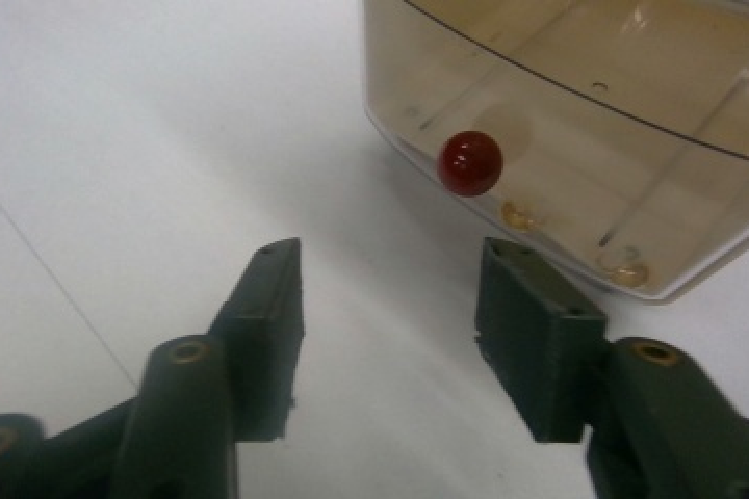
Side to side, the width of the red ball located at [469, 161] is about 16 millimetres.
